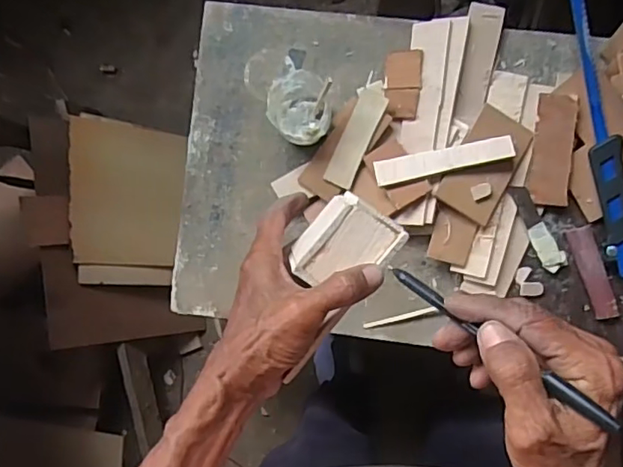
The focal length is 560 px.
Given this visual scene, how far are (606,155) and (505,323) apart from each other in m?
0.356

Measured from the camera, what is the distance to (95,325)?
3.356ft

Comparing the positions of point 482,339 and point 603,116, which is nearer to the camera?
point 482,339

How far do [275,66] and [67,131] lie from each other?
0.540 m

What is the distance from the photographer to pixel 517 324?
0.932 ft

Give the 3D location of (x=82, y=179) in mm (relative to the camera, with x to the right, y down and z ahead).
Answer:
(-391, -89, 1012)

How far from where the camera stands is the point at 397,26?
62.8 cm

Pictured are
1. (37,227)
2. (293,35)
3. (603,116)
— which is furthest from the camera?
(37,227)

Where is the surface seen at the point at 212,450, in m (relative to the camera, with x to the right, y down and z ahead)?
(-0.059, 0.130, 0.329)

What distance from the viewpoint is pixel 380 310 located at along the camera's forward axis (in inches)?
24.02

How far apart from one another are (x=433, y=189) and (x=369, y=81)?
14.2 centimetres

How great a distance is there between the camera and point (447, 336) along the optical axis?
12.43 inches

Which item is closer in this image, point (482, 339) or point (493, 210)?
point (482, 339)

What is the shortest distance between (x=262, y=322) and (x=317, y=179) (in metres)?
0.296

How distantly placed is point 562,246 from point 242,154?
360 millimetres

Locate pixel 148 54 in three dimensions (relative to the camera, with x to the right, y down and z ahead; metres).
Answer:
(-0.343, -0.376, 1.275)

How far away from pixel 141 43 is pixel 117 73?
0.082 m

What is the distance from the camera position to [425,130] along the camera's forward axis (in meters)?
0.593

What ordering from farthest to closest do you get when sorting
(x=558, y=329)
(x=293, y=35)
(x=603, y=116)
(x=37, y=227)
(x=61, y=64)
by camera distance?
(x=61, y=64) → (x=37, y=227) → (x=293, y=35) → (x=603, y=116) → (x=558, y=329)

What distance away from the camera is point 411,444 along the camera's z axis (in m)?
0.945

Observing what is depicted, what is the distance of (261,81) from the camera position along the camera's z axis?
2.117ft

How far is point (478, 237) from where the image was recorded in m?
0.579

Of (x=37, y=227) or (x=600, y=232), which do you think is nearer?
(x=600, y=232)
